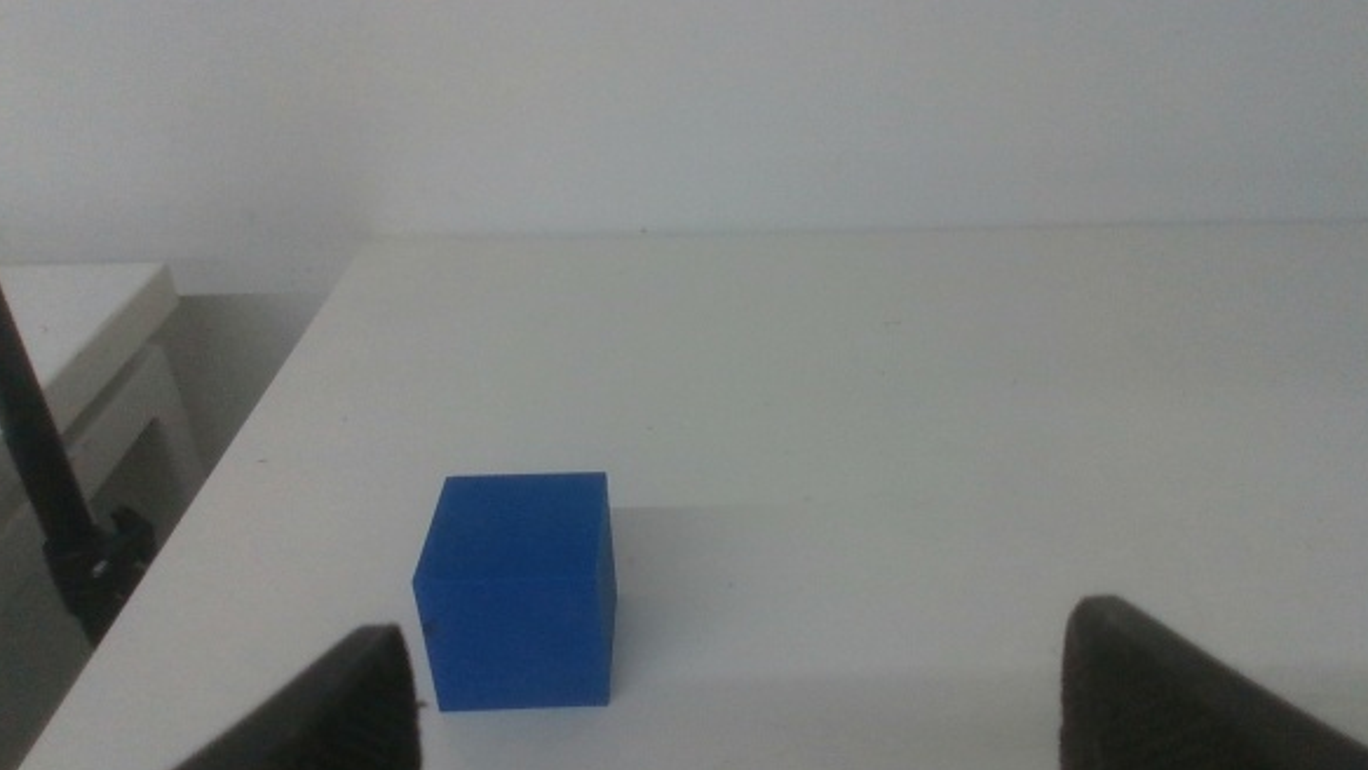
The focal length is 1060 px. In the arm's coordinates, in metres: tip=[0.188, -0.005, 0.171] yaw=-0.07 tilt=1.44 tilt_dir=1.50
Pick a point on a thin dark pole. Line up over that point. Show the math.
Thin dark pole: at (19, 440)
Where the gripper would land: below the picture
Gap right in the picture ~ -0.294 m
Gap up in the picture ~ 0.300 m
Picture right, in the arm's axes = (cos(yaw), sin(yaw)) = (cos(-0.07), sin(-0.07)) = (0.998, -0.070)
Picture up, in the arm's axes = (-sin(yaw), cos(yaw)) = (0.070, 0.998)
Move = gap right * picture right + gap up * picture up = -0.294 * (0.998, -0.070) + 0.300 * (0.070, 0.998) = (-0.272, 0.320) m
Target = tip + move = (0.188, -0.005) + (-0.272, 0.320) = (-0.084, 0.315) m
Distance to move = sqrt((-0.272)**2 + 0.320**2) = 0.420 m
Lined up before the move (within 0.02 m)? 0.420 >= 0.02, so no
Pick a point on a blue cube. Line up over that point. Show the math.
Blue cube: at (519, 590)
Where the gripper would land: below the picture
Gap right in the picture ~ -0.060 m
Gap up in the picture ~ 0.148 m
Picture right, in the arm's axes = (cos(yaw), sin(yaw)) = (cos(-0.07), sin(-0.07)) = (0.998, -0.070)
Picture up, in the arm's axes = (-sin(yaw), cos(yaw)) = (0.070, 0.998)
Move = gap right * picture right + gap up * picture up = -0.060 * (0.998, -0.070) + 0.148 * (0.070, 0.998) = (-0.050, 0.152) m
Target = tip + move = (0.188, -0.005) + (-0.050, 0.152) = (0.138, 0.147) m
Distance to move = sqrt((-0.050)**2 + 0.152**2) = 0.160 m
Lined up before the move (within 0.02 m)? 0.160 >= 0.02, so no
